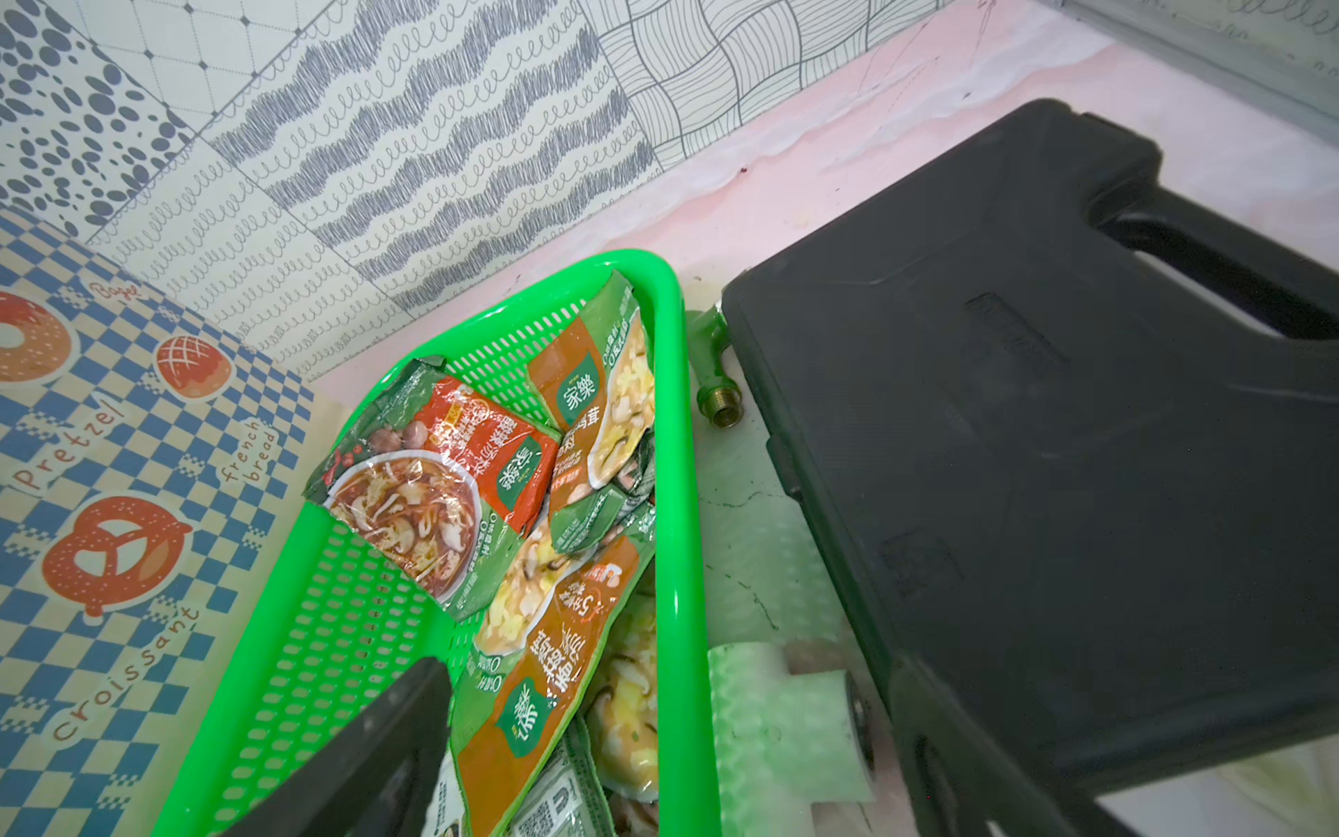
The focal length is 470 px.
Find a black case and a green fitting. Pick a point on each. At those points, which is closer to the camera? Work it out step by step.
Black case: pixel (1057, 455), depth ≈ 14.8 cm
Green fitting: pixel (708, 333), depth ≈ 31.8 cm
Depths: 14.8 < 31.8
Answer: black case
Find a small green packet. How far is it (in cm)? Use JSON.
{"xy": [593, 381], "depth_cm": 30.6}
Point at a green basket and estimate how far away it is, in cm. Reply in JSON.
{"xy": [346, 623], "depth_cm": 28.0}
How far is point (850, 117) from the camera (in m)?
0.41
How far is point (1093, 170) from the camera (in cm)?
19.4
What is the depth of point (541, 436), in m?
0.33
